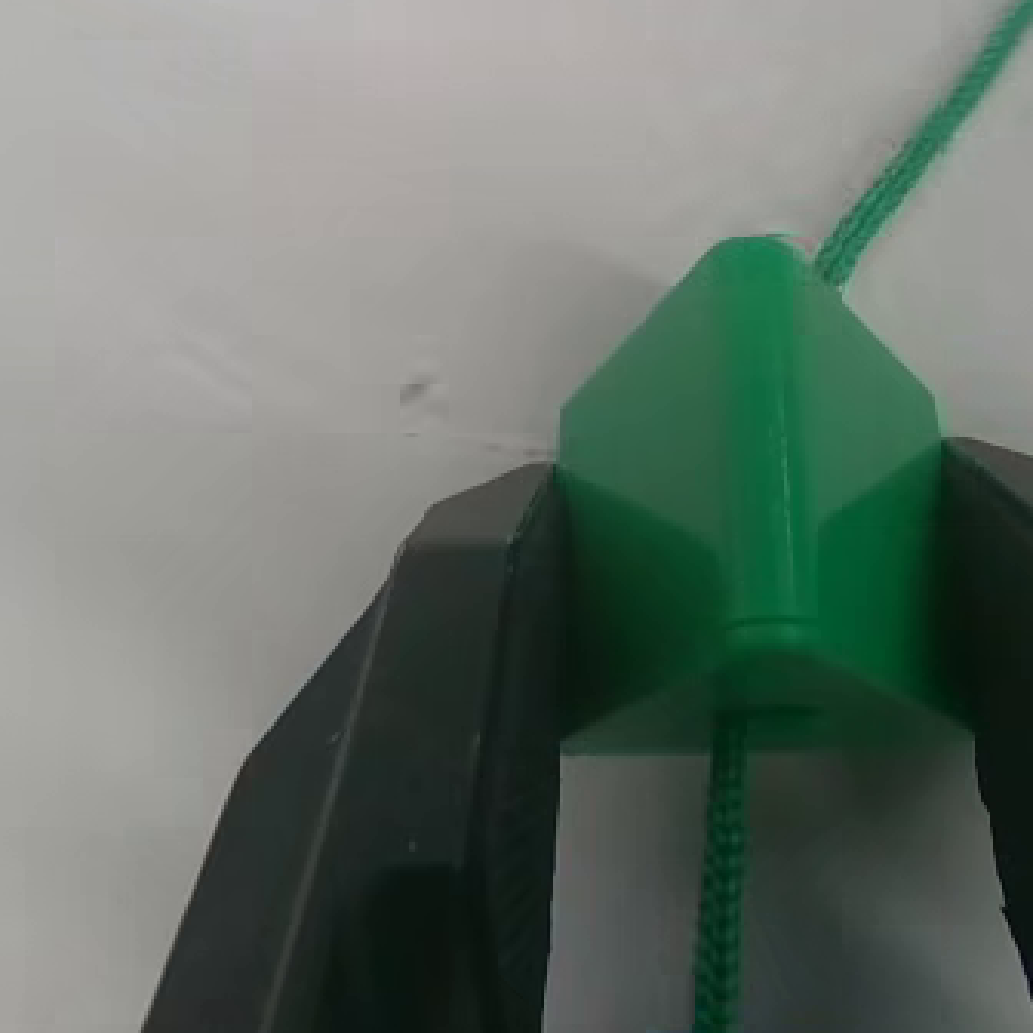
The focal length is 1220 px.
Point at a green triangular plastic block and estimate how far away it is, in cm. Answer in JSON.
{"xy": [751, 447], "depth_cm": 7.5}
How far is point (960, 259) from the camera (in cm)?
10.6
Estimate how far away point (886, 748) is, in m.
0.090
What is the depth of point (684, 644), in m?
0.073
